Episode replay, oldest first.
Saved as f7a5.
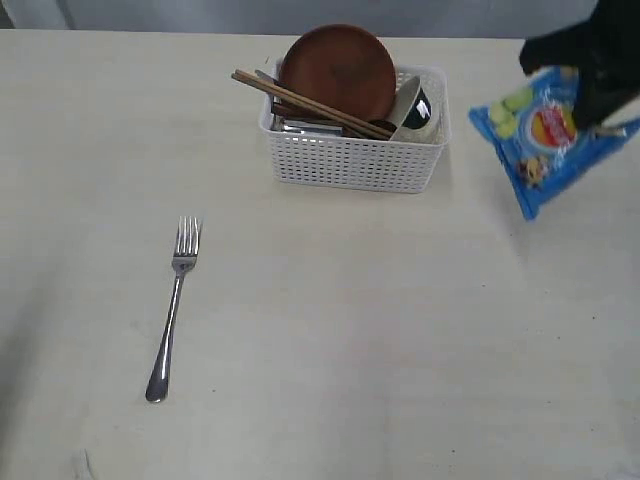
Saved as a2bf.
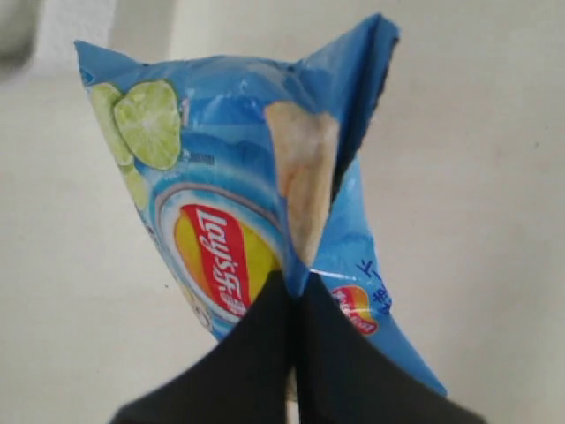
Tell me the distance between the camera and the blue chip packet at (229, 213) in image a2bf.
4.8 inches
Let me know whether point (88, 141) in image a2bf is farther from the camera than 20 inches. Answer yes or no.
no
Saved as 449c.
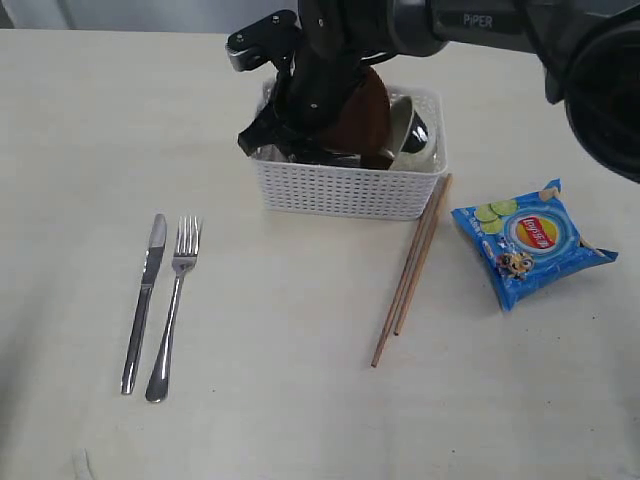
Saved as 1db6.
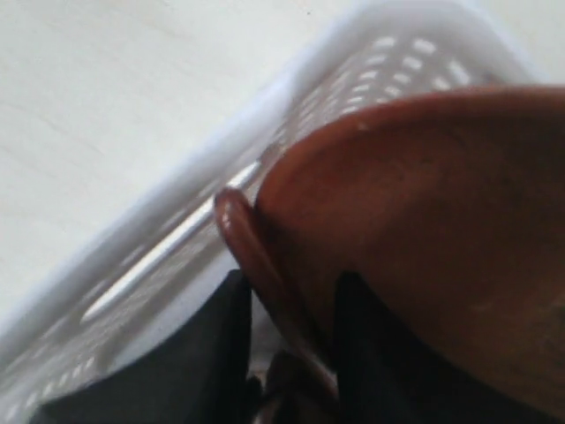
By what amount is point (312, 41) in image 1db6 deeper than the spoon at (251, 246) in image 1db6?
2.7 inches
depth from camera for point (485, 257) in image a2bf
11.4 inches
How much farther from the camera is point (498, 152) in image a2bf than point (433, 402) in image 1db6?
8.6 inches
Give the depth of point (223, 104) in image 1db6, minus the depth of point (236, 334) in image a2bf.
3.1 inches
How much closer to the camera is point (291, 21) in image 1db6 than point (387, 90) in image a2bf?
4.1 inches
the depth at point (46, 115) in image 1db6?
6.3 inches
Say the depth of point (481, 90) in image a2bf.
10.7 inches
